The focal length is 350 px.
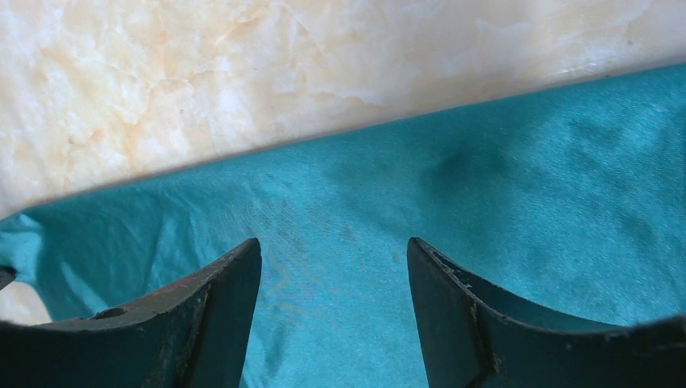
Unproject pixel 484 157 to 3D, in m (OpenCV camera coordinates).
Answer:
(0.057, -0.016, 0.141)

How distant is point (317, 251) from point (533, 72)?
12.9 centimetres

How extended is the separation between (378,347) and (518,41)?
0.163m

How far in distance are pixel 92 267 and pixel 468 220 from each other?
0.300 meters

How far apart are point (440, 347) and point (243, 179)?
13.6 cm

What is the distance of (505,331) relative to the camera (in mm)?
62

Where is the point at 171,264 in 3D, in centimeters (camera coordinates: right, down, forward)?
(-12.1, 4.8, 24.6)

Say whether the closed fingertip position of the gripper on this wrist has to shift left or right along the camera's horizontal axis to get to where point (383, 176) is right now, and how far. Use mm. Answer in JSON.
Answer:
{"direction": "right", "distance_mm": 23}

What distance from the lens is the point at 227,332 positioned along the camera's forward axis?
0.337 ft

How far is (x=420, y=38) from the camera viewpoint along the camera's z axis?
13.6 centimetres

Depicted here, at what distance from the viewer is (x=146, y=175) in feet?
0.741

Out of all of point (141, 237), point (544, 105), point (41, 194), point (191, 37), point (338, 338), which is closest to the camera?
point (544, 105)

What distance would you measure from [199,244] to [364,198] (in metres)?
0.123

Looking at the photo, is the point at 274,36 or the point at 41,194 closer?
the point at 274,36

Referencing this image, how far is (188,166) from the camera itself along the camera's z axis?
0.682 ft

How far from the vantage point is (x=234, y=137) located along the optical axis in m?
0.188

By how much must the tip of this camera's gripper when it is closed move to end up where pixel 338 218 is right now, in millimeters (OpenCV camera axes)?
(2, -9, 29)

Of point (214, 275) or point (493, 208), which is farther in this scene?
point (493, 208)

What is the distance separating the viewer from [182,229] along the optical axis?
0.229 meters

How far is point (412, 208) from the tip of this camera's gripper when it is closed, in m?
0.040

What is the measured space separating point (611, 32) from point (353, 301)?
0.159m

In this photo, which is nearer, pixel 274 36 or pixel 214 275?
pixel 214 275

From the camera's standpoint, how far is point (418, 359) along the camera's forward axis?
18.8 cm

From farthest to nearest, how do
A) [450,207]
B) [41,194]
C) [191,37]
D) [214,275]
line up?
[41,194] > [191,37] > [450,207] > [214,275]

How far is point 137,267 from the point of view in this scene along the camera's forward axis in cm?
26.4

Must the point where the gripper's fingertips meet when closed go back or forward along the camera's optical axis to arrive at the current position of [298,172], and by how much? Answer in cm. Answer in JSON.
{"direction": "forward", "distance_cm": 2.9}

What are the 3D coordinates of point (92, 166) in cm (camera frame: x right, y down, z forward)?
(-17.7, -2.1, 24.5)
